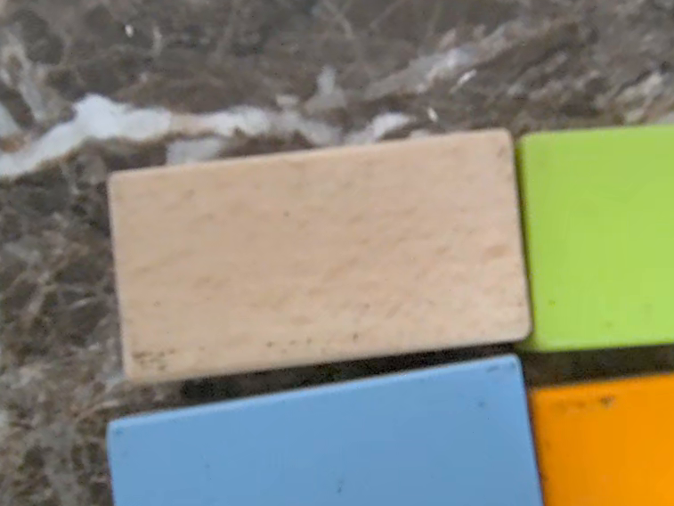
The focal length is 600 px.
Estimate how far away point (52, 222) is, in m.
0.101
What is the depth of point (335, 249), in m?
0.087
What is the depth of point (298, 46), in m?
0.102
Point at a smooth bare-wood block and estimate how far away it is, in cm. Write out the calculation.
Pixel: (344, 253)
Edges: (116, 279), (521, 234)
Size in the image = √((521 − 116)² + (279 − 234)²) = 407 px
True size ≈ 5.9 cm
Depth = focal length × true size ÷ size in the image = 600 × 5.9 ÷ 407 = 8.7 cm
